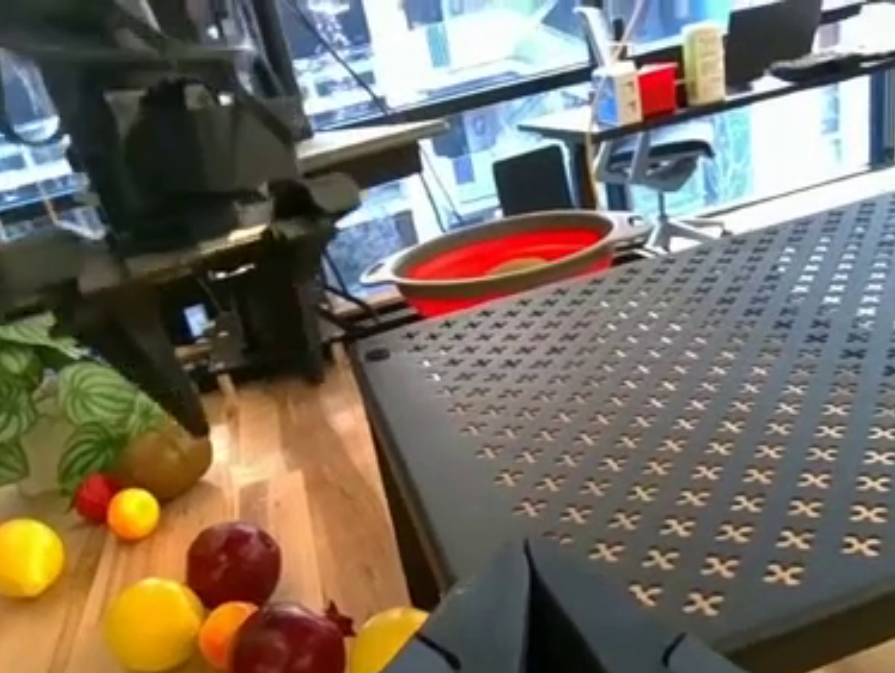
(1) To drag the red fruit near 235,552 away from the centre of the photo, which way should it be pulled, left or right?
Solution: left
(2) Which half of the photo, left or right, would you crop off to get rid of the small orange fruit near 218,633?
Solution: left
